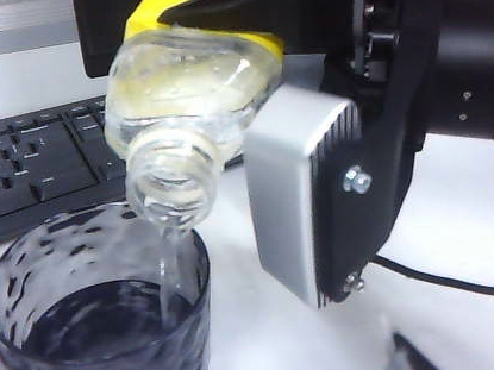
Sideways move to line up with the cup at (x=104, y=332), please.
a: 5 cm to the right
b: 5 cm to the left
Answer: b
Measured only along the gripper's pointing direction, how far away from the fingertips is the cup at (x=104, y=332)?
a: 10 cm
b: 5 cm
Answer: a
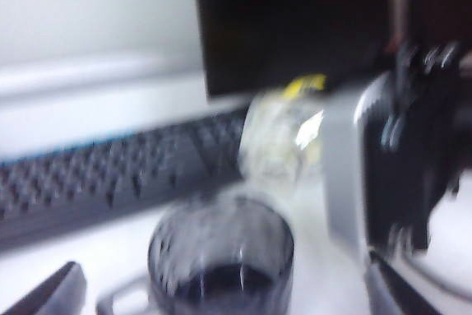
Measured only along the gripper's pointing direction, how far away from the fingertips is the cup at (x=220, y=253)?
a: 5 cm
b: 11 cm
Answer: b
